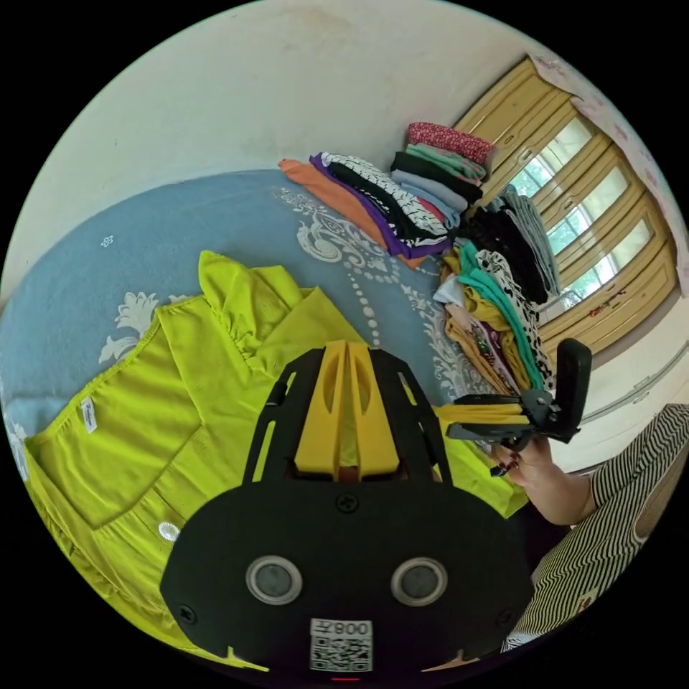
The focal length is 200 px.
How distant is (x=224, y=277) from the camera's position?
0.678 feet

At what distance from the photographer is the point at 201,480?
14.2 centimetres

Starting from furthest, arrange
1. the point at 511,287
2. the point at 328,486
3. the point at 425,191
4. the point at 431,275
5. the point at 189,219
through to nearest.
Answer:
the point at 425,191
the point at 431,275
the point at 511,287
the point at 189,219
the point at 328,486

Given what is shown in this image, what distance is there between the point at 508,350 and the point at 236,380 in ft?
1.897

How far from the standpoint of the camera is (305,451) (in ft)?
0.215

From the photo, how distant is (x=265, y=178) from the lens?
0.419m

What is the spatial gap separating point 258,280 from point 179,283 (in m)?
0.125

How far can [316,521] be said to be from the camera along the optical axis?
0.042 metres

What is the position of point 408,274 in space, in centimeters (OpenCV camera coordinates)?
(16.4, -20.4, 49.8)

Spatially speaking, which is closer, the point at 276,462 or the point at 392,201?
the point at 276,462

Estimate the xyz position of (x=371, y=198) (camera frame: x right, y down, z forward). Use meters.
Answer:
(0.066, -0.411, 0.450)

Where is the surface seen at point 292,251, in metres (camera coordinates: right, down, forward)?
(-0.101, -0.185, 0.341)

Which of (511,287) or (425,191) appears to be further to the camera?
(425,191)

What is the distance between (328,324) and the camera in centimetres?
28.2

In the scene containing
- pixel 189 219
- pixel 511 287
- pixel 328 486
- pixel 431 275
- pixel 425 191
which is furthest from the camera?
pixel 425 191

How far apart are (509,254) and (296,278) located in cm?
88.7

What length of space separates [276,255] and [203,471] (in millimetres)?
336

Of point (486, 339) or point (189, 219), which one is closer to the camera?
point (189, 219)

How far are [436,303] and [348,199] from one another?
1.212 feet

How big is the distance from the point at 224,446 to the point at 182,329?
0.143m

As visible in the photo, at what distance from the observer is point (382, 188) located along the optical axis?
42.0 centimetres

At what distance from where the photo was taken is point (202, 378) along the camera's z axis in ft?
0.611

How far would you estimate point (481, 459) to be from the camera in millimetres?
323
